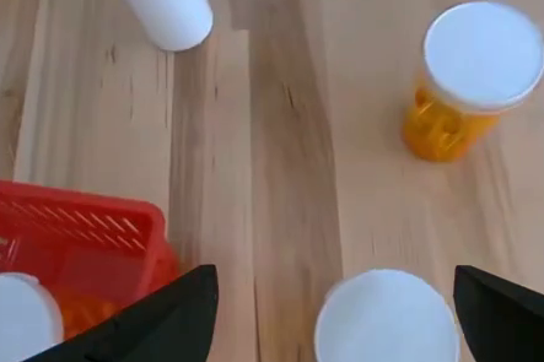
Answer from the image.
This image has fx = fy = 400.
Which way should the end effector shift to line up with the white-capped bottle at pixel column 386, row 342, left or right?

Right

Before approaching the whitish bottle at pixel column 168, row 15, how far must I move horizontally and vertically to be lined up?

82 millimeters to the left / 79 millimeters up

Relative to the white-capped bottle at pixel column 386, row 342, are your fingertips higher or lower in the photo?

Higher

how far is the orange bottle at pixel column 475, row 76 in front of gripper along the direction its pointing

60 millimeters

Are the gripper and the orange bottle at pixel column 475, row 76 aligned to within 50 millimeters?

No

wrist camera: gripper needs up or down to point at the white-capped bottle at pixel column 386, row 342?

Down

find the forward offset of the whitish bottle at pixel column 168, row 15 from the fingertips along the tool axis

133 millimeters

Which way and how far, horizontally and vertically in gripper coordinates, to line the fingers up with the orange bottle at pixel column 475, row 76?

53 millimeters to the right / 51 millimeters up

